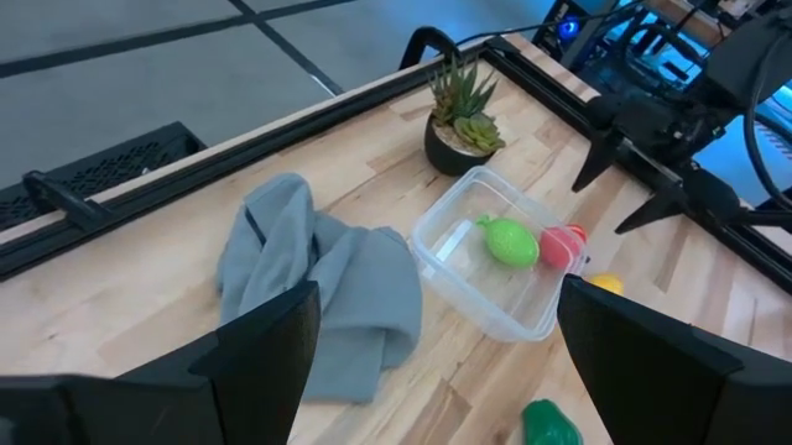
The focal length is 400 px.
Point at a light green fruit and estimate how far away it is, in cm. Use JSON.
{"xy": [512, 245], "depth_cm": 47.1}
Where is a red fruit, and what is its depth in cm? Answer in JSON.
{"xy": [559, 242], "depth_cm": 48.5}
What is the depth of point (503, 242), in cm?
47.4
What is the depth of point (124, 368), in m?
0.316
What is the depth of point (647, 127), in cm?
38.9
